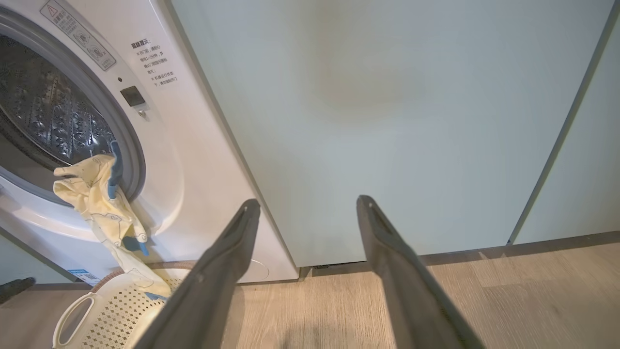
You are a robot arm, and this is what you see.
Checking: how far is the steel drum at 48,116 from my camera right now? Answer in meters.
Depth: 0.384 m.

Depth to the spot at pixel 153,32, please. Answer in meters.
Somewhere near 0.226 m.

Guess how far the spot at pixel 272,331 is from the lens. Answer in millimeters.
It's 504 mm away.

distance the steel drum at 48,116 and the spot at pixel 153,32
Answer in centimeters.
Looks like 34.2 cm.

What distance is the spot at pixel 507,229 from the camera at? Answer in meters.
Approximately 0.425 m.

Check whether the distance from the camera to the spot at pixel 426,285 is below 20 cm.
yes

